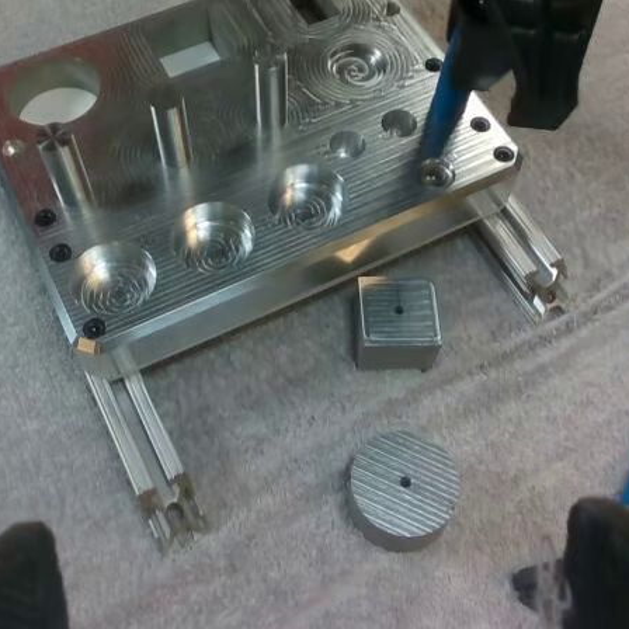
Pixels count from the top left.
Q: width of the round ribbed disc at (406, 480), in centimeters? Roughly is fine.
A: 5
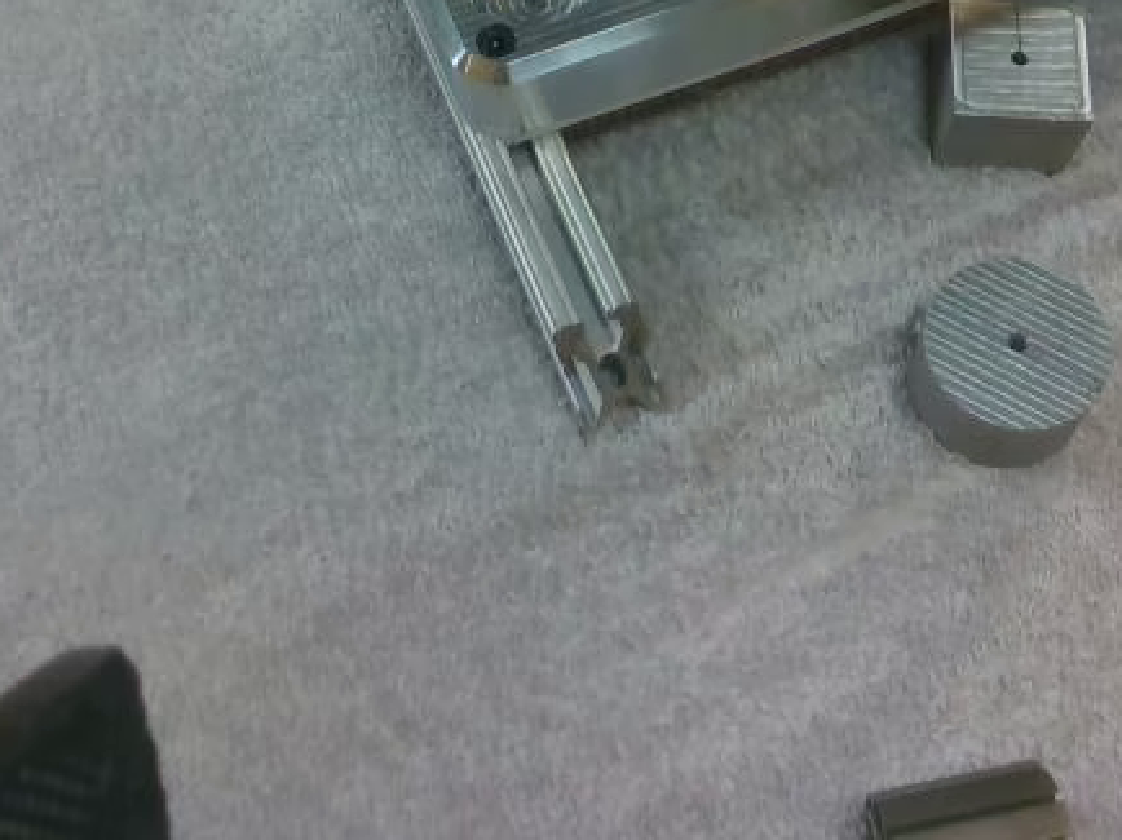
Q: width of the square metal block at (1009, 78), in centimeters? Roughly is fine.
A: 4
